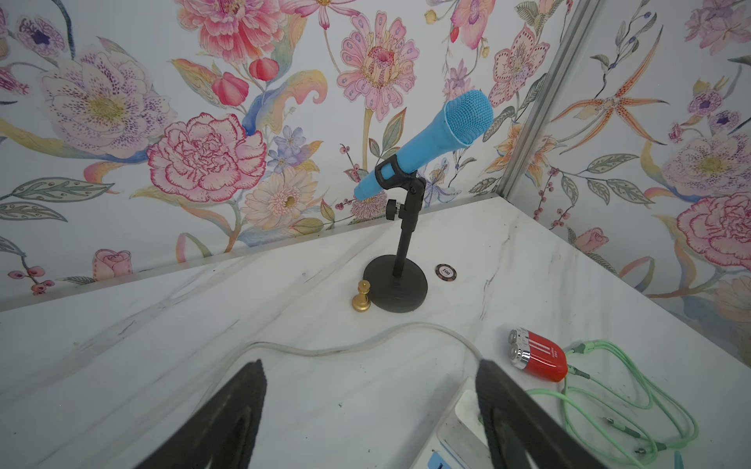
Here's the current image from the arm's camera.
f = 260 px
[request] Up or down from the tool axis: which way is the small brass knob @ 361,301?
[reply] It's down in the gripper's frame.
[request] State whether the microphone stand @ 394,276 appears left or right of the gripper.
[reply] Pretty sure it's right.
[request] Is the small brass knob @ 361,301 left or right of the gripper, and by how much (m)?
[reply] 0.016 m to the left.
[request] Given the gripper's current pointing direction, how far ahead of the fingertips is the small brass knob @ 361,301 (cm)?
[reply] Close to 24.9 cm.
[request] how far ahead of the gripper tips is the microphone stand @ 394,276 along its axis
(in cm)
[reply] 29.7 cm.
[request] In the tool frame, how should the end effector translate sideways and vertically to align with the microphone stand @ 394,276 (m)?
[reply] Move the gripper 0.038 m to the right and 0.177 m down.
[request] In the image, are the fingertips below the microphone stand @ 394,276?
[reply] Yes.
